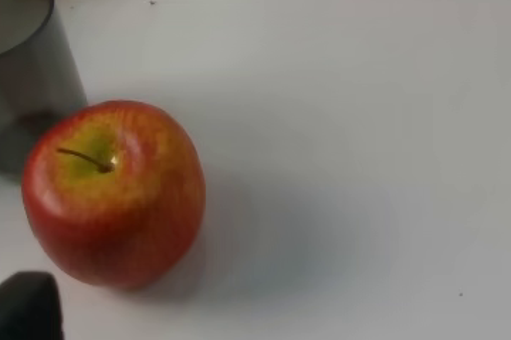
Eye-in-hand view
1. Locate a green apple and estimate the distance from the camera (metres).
I can't tell, because I don't see any green apple.
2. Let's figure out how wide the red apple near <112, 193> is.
The red apple near <112, 193> measures 0.073 meters across.
